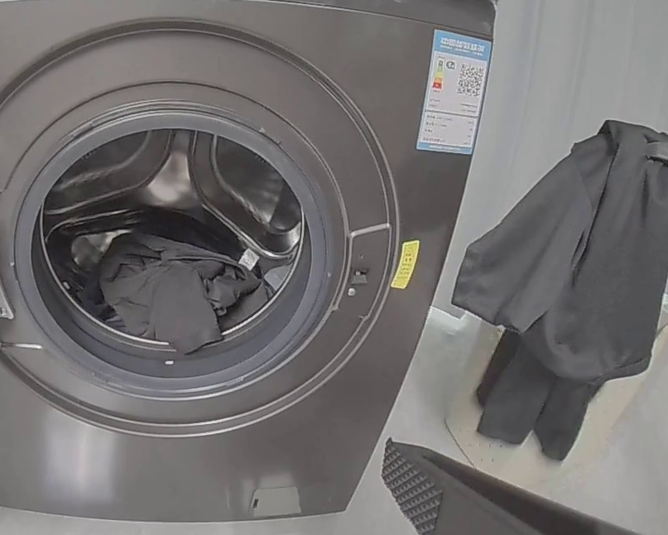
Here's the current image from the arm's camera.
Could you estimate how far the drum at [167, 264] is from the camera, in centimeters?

Around 55.8 centimeters.

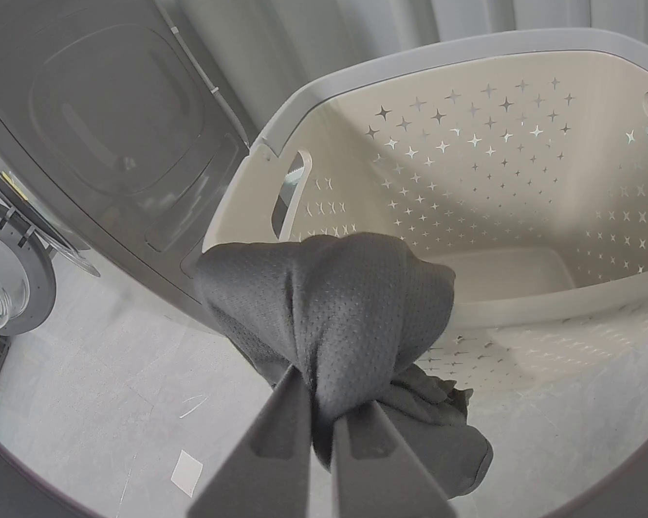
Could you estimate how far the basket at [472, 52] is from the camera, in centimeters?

Around 18.2 centimeters.

